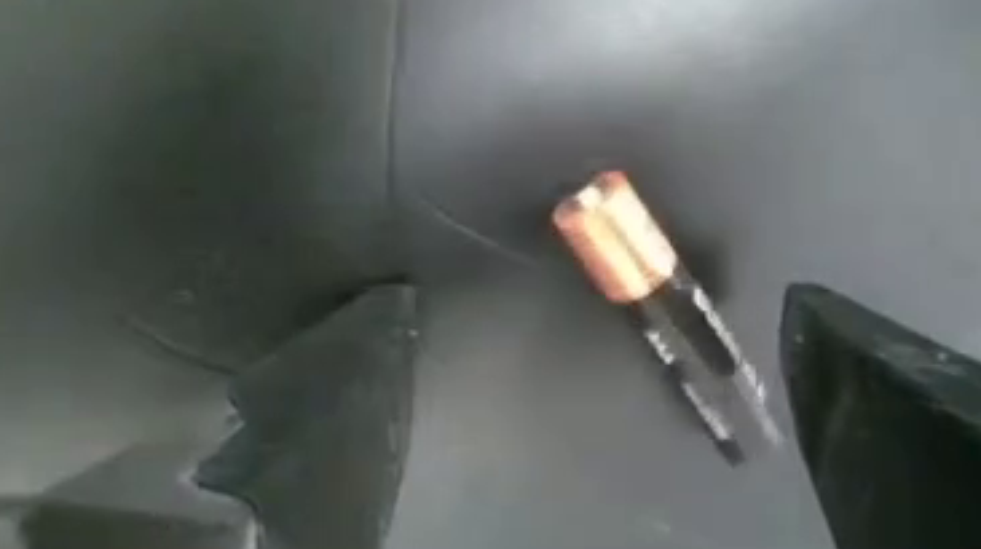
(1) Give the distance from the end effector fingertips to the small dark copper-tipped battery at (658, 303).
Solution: Around 0.9cm, I'd say.
